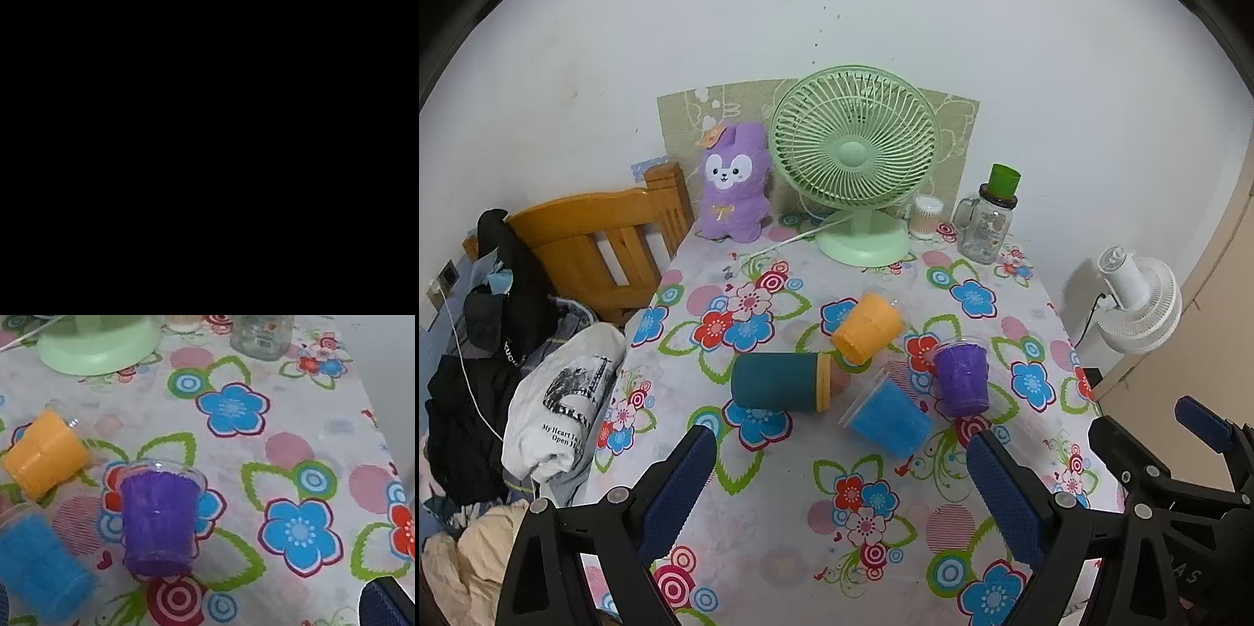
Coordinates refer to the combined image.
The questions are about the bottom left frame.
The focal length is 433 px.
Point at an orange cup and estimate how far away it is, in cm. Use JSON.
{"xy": [45, 452], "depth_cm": 38.2}
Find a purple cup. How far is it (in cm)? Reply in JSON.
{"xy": [159, 524], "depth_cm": 33.2}
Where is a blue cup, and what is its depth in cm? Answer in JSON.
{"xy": [40, 571], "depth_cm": 30.2}
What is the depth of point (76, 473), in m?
0.433
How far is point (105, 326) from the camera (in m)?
0.574
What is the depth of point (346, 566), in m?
0.365
